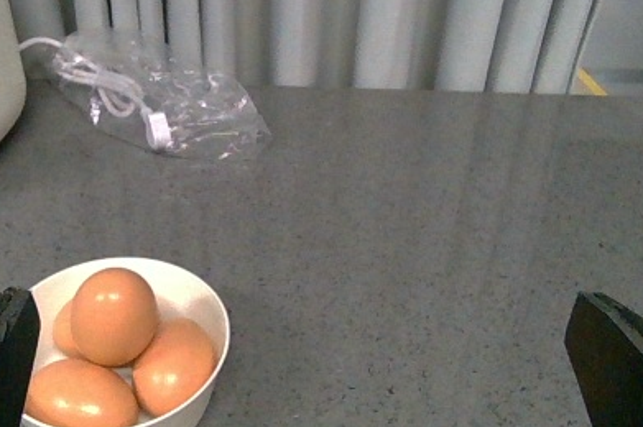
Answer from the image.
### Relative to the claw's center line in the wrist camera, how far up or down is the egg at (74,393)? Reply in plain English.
Shift 179 mm down to line up.

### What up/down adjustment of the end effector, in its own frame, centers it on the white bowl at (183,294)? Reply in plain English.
Shift 184 mm down.

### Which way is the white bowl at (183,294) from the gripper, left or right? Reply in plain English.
Should be left.

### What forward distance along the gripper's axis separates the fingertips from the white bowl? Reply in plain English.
211 mm forward.

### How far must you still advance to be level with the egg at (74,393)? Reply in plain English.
Close to 136 mm.

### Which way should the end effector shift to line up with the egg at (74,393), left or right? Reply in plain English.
Left.

